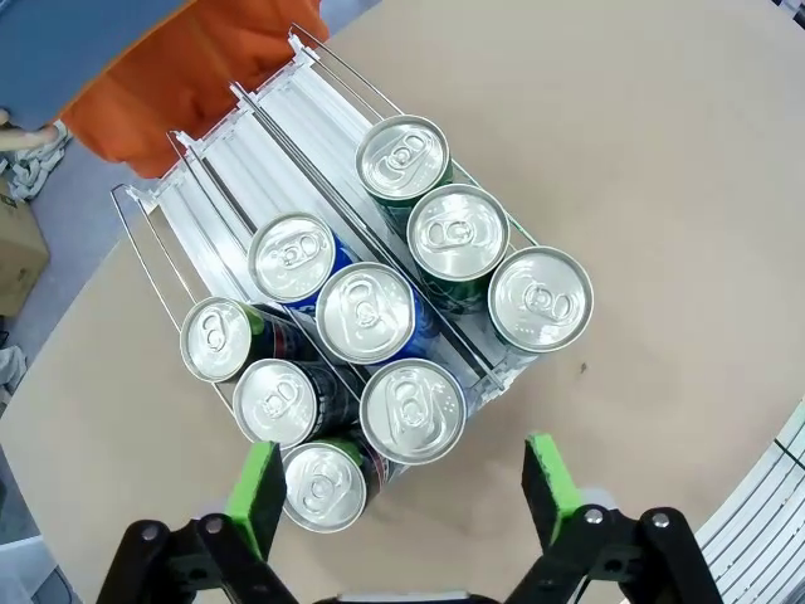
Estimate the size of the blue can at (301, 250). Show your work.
Physical size ≈ 5.0 cm
Edge pixels: (267, 296), (323, 222)
Size in the image = √((323 − 267)² + (296 − 222)²) = 93 px
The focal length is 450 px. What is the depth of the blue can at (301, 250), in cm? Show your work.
Distance from the camera = focal length × physical size / size in the image = 450 × 5.0 / 93 = 24.2 cm
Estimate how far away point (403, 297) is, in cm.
22.2
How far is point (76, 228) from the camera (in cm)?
155.0
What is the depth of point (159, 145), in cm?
50.4
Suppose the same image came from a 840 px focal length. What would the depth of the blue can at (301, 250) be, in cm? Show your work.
Distance from the camera = focal length × physical size / size in the image = 840 × 5.0 / 93 = 45.2 cm
